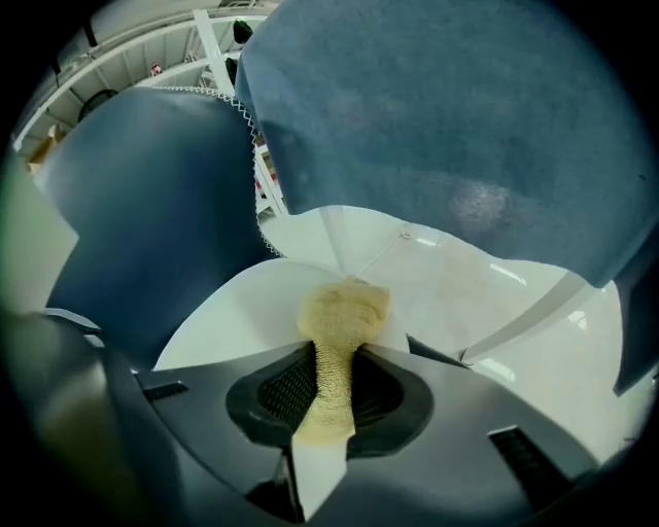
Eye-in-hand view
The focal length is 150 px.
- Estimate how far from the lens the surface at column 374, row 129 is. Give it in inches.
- Around 5.4 in.
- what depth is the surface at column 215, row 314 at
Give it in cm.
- Its depth is about 18.4 cm.
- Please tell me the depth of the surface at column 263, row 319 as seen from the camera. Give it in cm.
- I'd say 16.3 cm.
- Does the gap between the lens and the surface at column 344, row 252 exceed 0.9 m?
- No
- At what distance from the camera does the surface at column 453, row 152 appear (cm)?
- Approximately 10.6 cm.
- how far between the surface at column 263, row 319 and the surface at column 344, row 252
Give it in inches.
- Roughly 12.9 in in a straight line.
